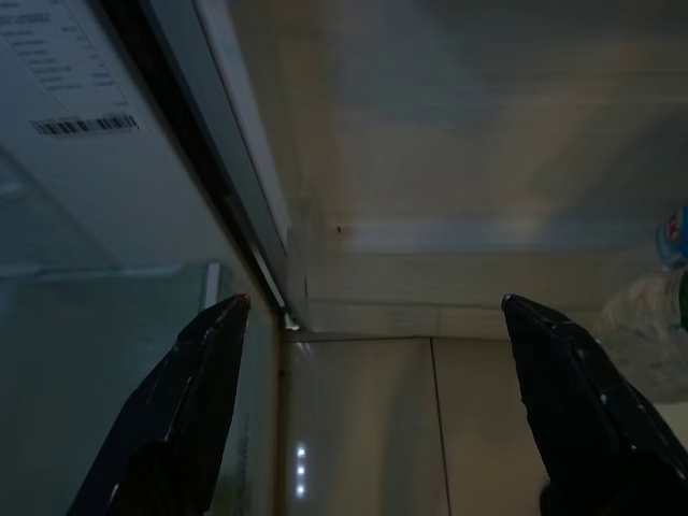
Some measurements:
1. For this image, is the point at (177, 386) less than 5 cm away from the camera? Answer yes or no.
no
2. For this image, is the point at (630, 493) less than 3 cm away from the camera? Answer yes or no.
no
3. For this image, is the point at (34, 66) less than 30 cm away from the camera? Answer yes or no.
yes
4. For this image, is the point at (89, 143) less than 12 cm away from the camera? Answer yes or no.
no
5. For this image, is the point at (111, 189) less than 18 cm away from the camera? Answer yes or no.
no
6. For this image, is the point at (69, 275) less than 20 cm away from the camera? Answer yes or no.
no
